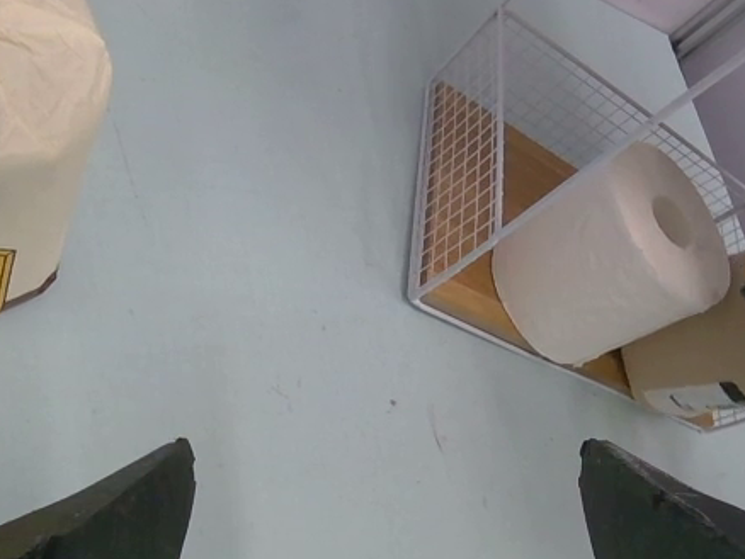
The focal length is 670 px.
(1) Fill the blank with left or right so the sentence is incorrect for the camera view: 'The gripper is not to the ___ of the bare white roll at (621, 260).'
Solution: Left
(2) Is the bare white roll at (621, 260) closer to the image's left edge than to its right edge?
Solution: No
